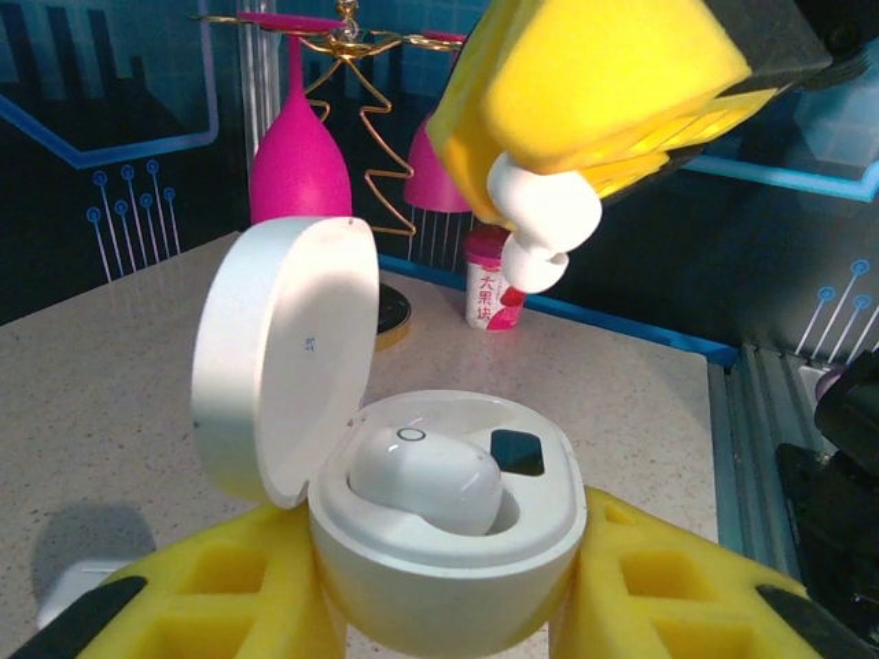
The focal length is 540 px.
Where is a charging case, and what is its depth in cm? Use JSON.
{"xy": [284, 343], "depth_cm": 7.5}
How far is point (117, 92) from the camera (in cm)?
60.6
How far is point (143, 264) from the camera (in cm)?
70.4
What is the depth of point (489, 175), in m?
0.09
